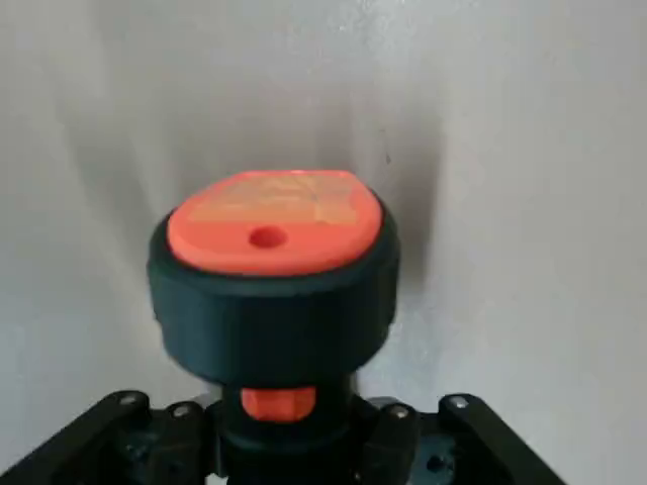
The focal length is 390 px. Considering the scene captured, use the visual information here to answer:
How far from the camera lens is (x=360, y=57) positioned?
0.420ft

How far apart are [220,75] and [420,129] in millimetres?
70

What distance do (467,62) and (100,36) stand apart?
0.12m

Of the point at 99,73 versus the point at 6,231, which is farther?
the point at 6,231

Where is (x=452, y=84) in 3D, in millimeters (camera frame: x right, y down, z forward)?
(43, -55, 131)

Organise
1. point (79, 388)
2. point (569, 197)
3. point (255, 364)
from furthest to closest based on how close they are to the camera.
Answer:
point (79, 388)
point (569, 197)
point (255, 364)

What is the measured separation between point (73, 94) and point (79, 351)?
0.11 meters

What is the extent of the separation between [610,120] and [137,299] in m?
0.19

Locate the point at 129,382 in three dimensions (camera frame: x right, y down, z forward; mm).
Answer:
(-93, 64, 185)

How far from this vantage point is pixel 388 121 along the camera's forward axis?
0.14 m

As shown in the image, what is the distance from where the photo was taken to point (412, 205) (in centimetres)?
14.8

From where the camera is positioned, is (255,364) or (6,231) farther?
(6,231)

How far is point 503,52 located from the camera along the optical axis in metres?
0.13

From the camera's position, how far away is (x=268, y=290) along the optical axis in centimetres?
7.4

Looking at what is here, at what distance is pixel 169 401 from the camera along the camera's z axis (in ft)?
0.62

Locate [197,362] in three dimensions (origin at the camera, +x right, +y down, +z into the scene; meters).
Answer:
(-0.026, 0.023, 0.080)

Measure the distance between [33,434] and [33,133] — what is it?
0.16 m

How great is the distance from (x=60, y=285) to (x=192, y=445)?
113mm

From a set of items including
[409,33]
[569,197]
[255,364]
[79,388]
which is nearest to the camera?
[255,364]

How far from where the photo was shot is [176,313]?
79 millimetres

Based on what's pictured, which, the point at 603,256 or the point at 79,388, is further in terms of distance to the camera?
the point at 79,388

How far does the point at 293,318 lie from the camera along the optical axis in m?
0.07

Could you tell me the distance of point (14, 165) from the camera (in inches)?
5.67
